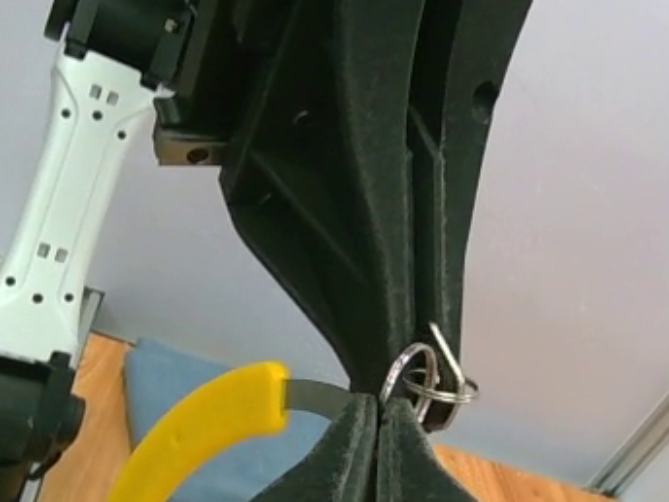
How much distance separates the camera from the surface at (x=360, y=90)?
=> about 16.6 cm
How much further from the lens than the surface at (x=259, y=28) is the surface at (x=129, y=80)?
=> about 32.6 cm
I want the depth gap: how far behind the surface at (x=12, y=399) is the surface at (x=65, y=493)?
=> about 13.1 cm
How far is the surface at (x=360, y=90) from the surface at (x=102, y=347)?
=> about 66.5 cm
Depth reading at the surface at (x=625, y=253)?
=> about 86.1 cm
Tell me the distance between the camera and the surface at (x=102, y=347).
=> about 77.4 cm
